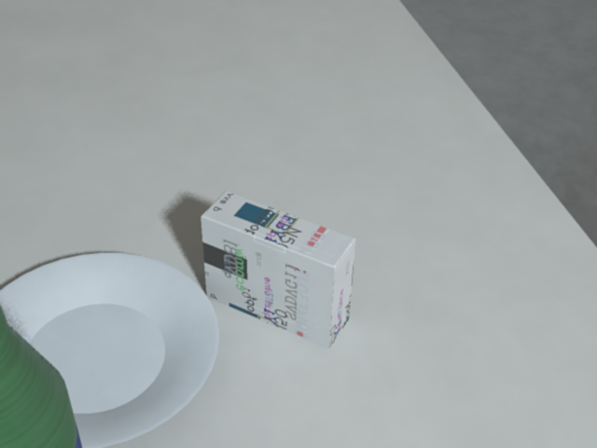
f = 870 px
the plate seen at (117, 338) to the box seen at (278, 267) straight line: 11.2cm.
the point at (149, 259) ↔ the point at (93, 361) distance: 8.0cm.
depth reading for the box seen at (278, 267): 51.7cm.
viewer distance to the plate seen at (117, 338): 53.9cm.
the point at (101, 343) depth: 53.6cm.
